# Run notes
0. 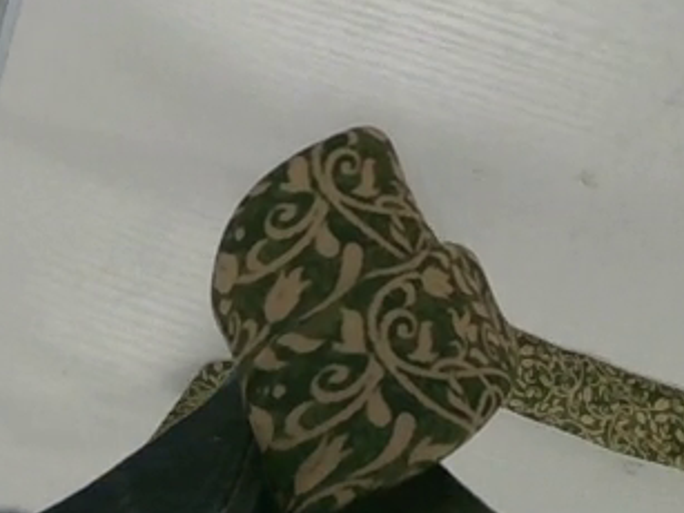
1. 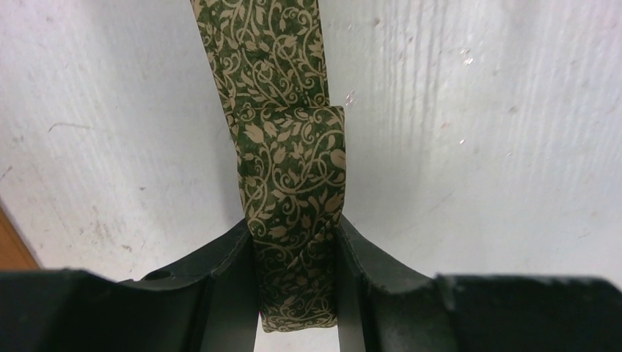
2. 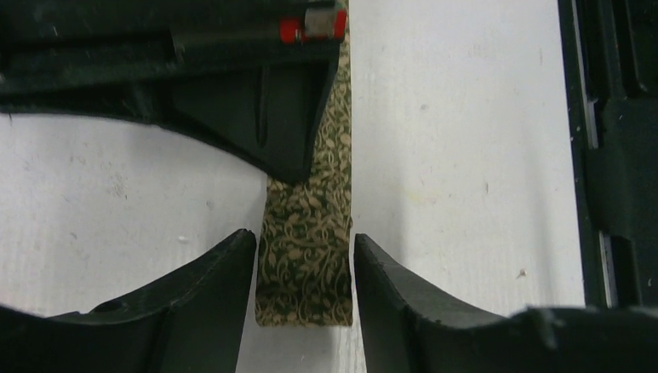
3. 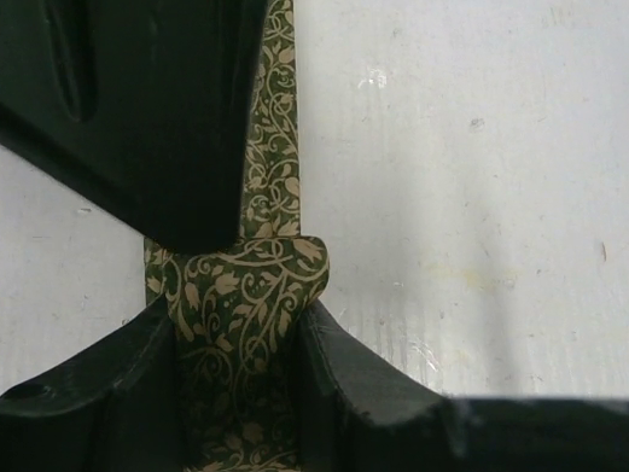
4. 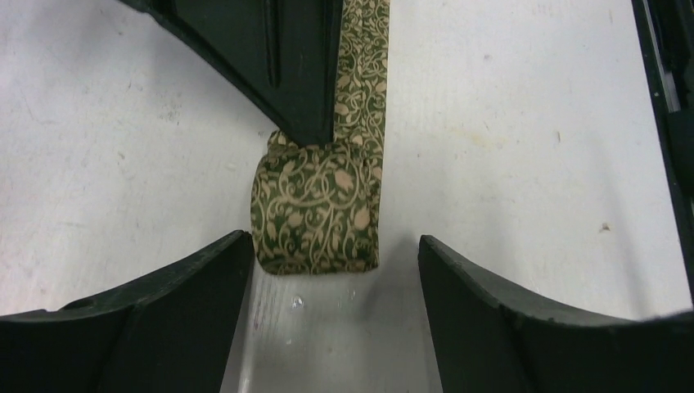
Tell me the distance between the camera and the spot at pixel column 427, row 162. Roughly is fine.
Its depth is about 172 millimeters.
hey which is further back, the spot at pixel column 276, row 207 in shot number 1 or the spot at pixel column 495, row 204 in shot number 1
The spot at pixel column 495, row 204 in shot number 1 is more distant.
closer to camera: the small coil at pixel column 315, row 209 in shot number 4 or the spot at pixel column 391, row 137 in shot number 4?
The small coil at pixel column 315, row 209 in shot number 4, by the look of it.
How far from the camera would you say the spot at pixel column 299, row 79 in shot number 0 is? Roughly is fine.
Depth: 369 millimeters.
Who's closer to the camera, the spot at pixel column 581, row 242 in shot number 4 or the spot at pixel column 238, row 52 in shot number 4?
That's the spot at pixel column 238, row 52 in shot number 4.
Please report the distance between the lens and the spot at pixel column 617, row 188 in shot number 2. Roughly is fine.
About 228 millimeters.
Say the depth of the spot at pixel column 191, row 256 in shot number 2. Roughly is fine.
Its depth is about 175 millimeters.
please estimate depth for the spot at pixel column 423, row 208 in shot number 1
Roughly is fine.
150 millimeters or so.
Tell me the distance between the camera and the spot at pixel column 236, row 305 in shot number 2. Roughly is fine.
Its depth is about 116 millimeters.
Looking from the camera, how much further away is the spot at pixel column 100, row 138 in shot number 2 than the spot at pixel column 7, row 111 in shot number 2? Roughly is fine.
Around 86 millimeters, I think.
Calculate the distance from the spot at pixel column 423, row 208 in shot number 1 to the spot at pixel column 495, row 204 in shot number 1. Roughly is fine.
That's roughly 34 millimeters.
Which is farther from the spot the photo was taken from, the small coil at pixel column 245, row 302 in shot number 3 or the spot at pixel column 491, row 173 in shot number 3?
The spot at pixel column 491, row 173 in shot number 3 is further.
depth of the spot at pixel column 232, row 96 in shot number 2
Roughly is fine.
Depth: 130 millimeters.
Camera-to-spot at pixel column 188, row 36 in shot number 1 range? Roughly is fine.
Approximately 116 millimeters.
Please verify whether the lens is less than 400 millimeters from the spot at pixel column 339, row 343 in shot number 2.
yes
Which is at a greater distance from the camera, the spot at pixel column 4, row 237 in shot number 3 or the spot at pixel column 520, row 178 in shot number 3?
The spot at pixel column 520, row 178 in shot number 3, by depth.
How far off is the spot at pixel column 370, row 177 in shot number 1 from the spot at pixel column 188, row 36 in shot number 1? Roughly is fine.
Roughly 92 millimeters in a straight line.
